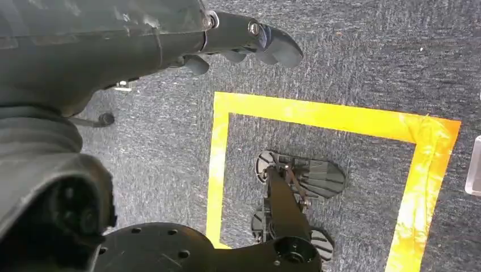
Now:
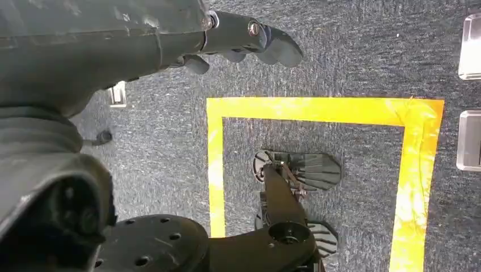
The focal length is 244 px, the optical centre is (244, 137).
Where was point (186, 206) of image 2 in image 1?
[184, 197]
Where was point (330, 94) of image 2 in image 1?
[343, 102]
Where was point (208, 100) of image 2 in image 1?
[216, 93]
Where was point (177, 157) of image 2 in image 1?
[179, 147]
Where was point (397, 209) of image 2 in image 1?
[398, 225]
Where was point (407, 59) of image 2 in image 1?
[428, 75]
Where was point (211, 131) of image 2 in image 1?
[216, 125]
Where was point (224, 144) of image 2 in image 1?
[228, 140]
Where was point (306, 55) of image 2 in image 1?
[322, 59]
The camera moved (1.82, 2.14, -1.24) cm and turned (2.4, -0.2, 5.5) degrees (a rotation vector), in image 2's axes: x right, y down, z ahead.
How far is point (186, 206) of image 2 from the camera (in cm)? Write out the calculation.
Match in image 1: (184, 197)
Lens distortion: small
Corrected for the turn = (184, 197) rotated by (-2.4, 0.2, -5.5) degrees = (191, 213)
Disparity in y = 213 - 206 = 7 px, too small to triangulate
Depth ≈ 82.0 cm
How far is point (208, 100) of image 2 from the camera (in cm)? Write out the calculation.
Match in image 1: (216, 93)
Lens distortion: small
Corrected for the turn = (216, 93) rotated by (-2.4, 0.2, -5.5) degrees = (213, 106)
Disparity in y = 106 - 100 = 6 px, too small to triangulate
Depth ≈ 71.4 cm
